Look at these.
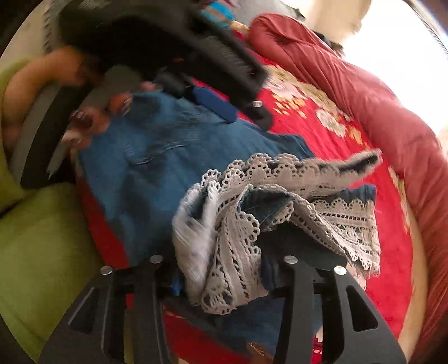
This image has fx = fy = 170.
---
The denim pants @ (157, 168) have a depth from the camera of 13.7 centimetres.
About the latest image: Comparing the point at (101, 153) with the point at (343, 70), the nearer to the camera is the point at (101, 153).
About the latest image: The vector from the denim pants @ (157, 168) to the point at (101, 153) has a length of 5.6 centimetres.
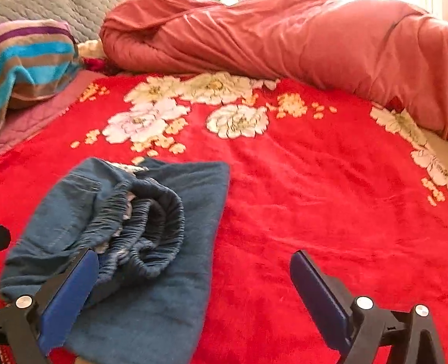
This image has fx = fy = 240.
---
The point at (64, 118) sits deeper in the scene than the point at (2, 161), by 14.1 centimetres.
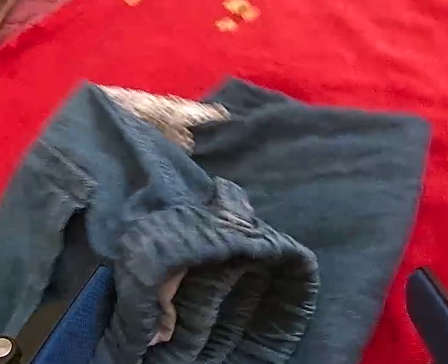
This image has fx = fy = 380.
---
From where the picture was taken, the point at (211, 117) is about 17.4 centimetres away.
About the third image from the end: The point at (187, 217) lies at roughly 9.0 centimetres from the camera.
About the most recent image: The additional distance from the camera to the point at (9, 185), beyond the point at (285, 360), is 6.1 centimetres.
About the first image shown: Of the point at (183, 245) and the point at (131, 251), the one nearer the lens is the point at (183, 245).
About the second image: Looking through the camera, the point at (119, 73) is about 72.6 centimetres away.
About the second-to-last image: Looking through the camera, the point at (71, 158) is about 34.1 centimetres away.
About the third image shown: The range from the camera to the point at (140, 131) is 16.0 centimetres.
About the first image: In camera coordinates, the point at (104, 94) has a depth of 7.2 centimetres.
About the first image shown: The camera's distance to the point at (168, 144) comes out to 15.6 centimetres.
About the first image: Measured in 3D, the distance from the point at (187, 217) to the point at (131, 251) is 5.3 centimetres.
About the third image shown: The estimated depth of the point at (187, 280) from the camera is 10.6 centimetres.
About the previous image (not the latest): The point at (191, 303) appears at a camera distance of 15.6 centimetres.
